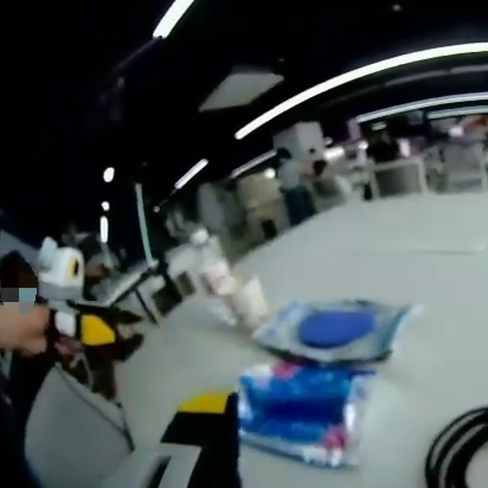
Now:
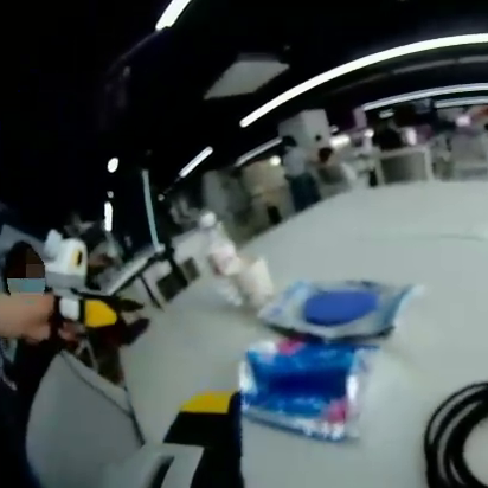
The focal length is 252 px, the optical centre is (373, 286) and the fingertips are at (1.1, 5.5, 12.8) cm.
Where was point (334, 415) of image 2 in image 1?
[332, 442]
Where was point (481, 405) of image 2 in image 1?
[483, 429]
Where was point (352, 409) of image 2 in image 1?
[350, 436]
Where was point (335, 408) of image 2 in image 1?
[333, 435]
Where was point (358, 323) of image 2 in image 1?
[355, 346]
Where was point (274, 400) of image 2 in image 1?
[271, 426]
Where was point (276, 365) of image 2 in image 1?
[272, 391]
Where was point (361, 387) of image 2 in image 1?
[359, 414]
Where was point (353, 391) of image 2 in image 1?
[351, 419]
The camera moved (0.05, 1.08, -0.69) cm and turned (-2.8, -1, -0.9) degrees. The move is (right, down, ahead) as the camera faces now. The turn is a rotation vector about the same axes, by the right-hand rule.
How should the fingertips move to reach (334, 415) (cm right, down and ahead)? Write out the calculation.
Match in image 1: (332, 442)
Lens distortion: too large to triangulate
Depth by eye ≈ 19.5 cm
Right of the camera ≈ -3.4 cm
Down from the camera ≈ 11.1 cm
From the fingertips = (right, down, depth) - fingertips = (-3.4, 11.1, 19.5) - (1.1, 5.5, 12.8) = (-4.5, 5.6, 6.7) cm
Between the fingers? no
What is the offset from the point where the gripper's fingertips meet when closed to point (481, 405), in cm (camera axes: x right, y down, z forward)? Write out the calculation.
Match in image 1: (483, 429)
Lens distortion: too large to triangulate
Depth by eye ≈ 16.6 cm
Right of the camera ≈ 8.3 cm
Down from the camera ≈ 9.2 cm
From the fingertips = (right, down, depth) - fingertips = (8.3, 9.2, 16.6) - (1.1, 5.5, 12.8) = (7.2, 3.7, 3.8) cm
Between the fingers? no
